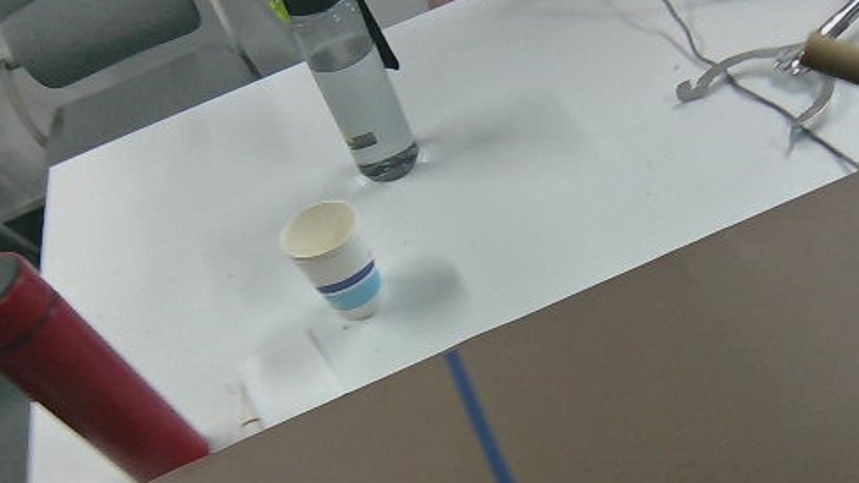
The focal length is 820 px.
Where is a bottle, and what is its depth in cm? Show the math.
Position in the image: (351, 66)
Edges: (313, 74), (377, 43)
Size in the image = sqrt((377 - 313)^2 + (74 - 43)^2) = 71 px
Real size ≈ 6.7 cm
Depth = focal length * real size / size in the image = 820 * 6.7 / 71 = 77.4 cm
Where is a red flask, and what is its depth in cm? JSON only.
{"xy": [66, 367], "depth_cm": 54.7}
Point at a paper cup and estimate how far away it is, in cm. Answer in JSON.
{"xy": [334, 254], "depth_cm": 70.1}
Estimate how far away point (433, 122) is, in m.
0.924
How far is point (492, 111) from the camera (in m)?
0.910
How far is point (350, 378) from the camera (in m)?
0.700
